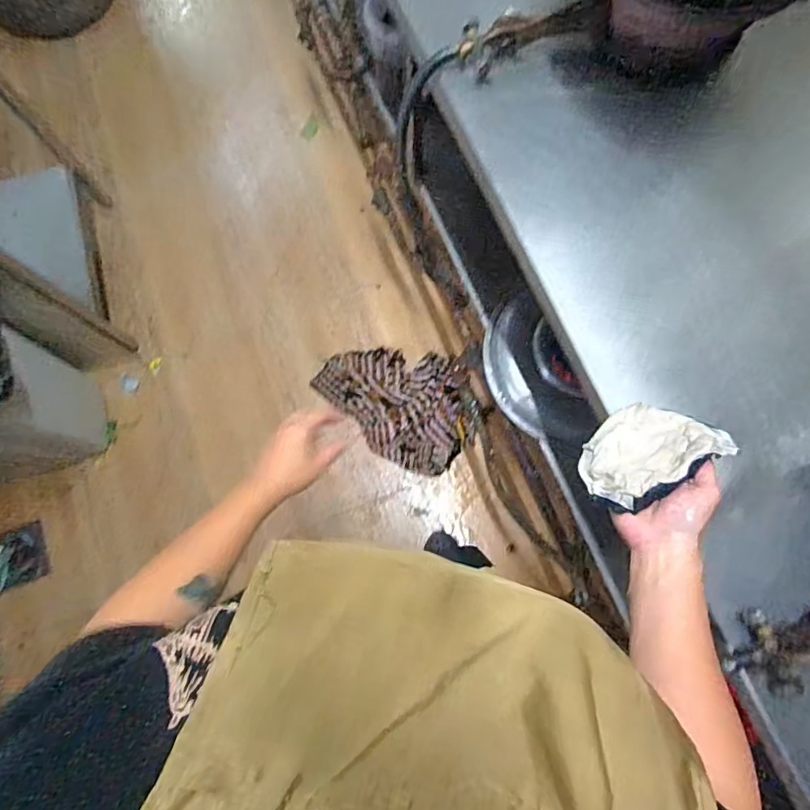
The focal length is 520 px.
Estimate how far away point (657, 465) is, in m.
0.521
